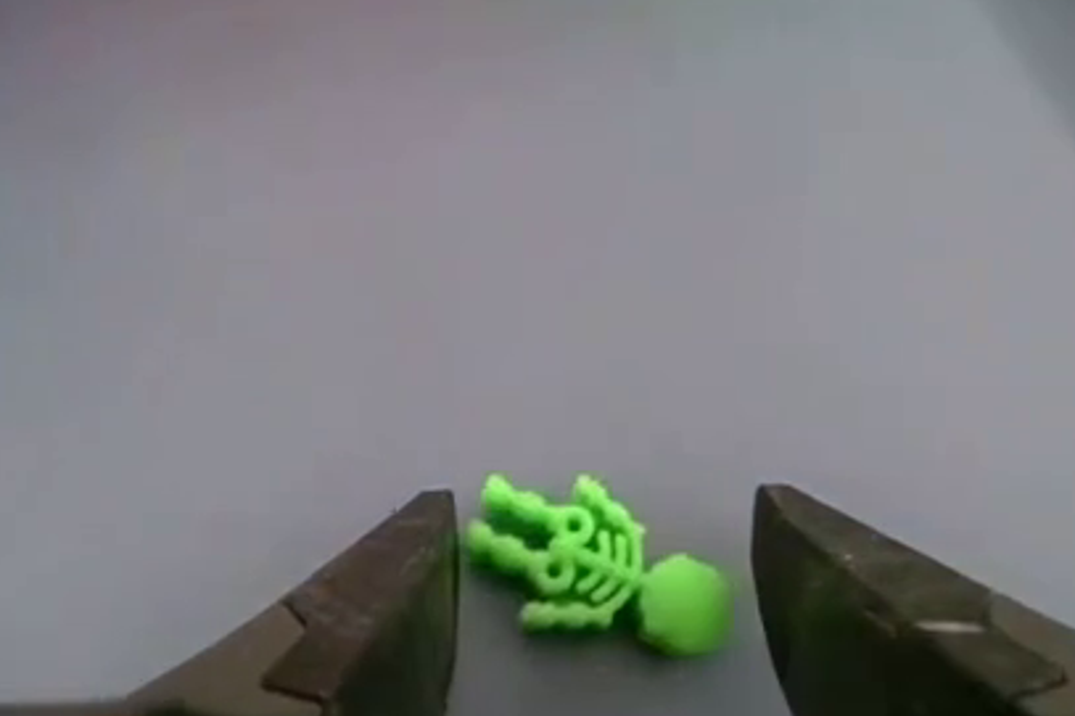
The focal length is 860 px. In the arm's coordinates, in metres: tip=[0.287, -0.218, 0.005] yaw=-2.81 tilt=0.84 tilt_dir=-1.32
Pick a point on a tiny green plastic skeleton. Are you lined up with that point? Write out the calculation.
Tiny green plastic skeleton: at (590, 569)
Going straight down, the gripper lands at: (600, 542)
Error right in the picture ≈ -0.001 m
Error up in the picture ≈ -0.003 m
Picture right, in the arm's axes = (cos(yaw), sin(yaw)) = (cos(-2.81), sin(-2.81)) = (-0.946, -0.326)
Picture up, in the arm's axes = (-sin(yaw), cos(yaw)) = (0.326, -0.946)
Move = error right × picture right + error up × picture up = -0.001 × (-0.946, -0.326) + (-0.003) × (0.326, -0.946) = (0.000, 0.003) m
Target = tip + move = (0.287, -0.218) + (0.000, 0.003) = (0.287, -0.215) m
Length of the move = √(0.000² + 0.003²) = 0.003 m
Lined up (within 0.02 m)? 0.003 < 0.02, so yes
